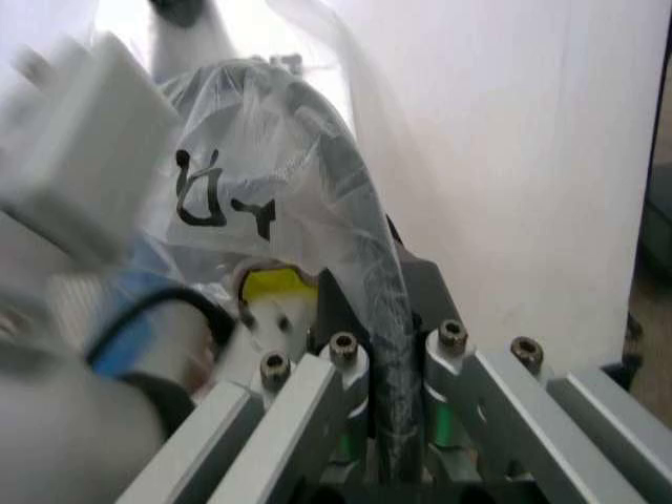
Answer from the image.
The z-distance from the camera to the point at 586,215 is 44 centimeters.
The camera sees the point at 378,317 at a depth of 10 centimeters.
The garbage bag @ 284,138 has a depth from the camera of 12 centimeters.
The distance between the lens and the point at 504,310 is 47 centimeters.
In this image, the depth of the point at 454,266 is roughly 44 centimeters.
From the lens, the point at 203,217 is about 13 centimeters away.
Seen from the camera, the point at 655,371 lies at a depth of 55 centimeters.
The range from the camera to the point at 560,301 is 47 centimeters.
